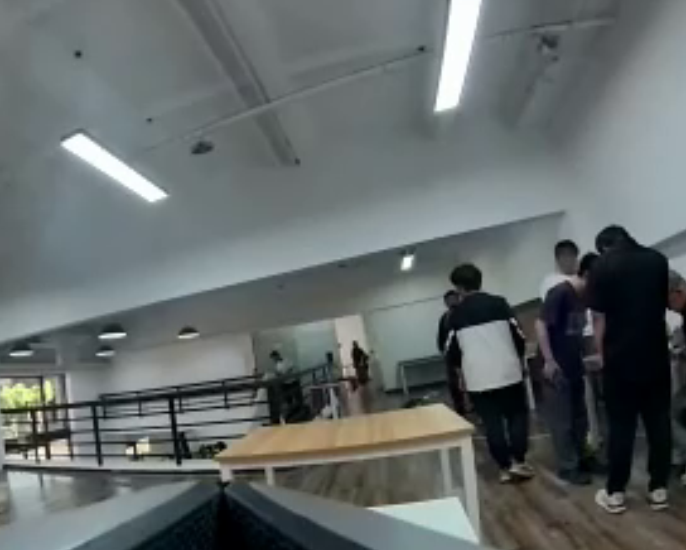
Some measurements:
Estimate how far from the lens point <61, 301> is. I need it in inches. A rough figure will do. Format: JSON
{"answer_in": 153}
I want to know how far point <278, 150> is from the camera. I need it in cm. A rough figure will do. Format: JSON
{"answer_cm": 356}
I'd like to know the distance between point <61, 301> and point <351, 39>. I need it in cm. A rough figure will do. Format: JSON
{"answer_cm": 435}
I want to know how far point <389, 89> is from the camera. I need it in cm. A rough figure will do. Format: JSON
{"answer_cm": 317}
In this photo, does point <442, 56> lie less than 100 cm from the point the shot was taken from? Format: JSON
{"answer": false}
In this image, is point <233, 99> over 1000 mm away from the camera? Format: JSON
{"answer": true}
